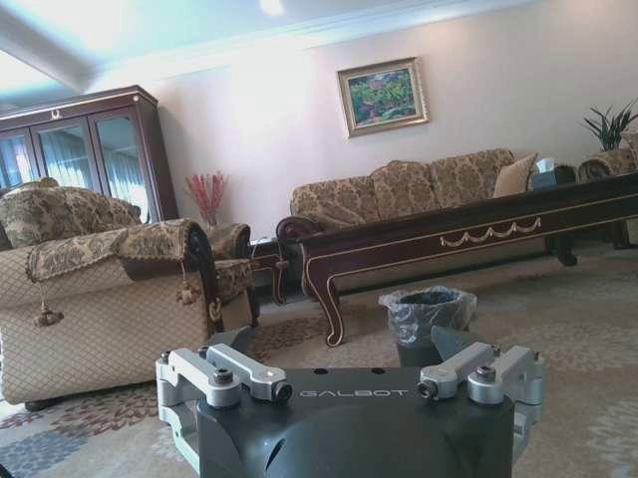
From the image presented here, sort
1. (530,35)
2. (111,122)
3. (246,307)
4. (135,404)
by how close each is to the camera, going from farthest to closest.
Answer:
1. (530,35)
2. (111,122)
3. (246,307)
4. (135,404)

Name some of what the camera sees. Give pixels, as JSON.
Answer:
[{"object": "bin", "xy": [429, 319]}]

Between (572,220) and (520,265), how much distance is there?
1.095 metres

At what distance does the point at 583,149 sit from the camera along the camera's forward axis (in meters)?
3.746

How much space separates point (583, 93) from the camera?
3.752 m

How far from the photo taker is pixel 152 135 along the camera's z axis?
3.573m

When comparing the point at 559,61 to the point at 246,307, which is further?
the point at 559,61

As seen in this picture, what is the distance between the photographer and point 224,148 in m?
3.836

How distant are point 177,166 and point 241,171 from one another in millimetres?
633

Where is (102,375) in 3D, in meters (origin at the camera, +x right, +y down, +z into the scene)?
(-0.883, 0.530, 1.578)

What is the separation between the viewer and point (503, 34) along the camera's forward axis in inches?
147.83

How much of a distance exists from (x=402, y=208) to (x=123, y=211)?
2.194 m

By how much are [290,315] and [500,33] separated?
3.372 metres

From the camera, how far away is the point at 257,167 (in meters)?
3.837

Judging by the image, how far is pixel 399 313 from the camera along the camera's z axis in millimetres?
1110

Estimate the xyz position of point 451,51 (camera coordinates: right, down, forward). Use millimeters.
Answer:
(1262, -1877, 3771)

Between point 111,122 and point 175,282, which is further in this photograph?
point 111,122

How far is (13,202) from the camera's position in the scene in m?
1.576
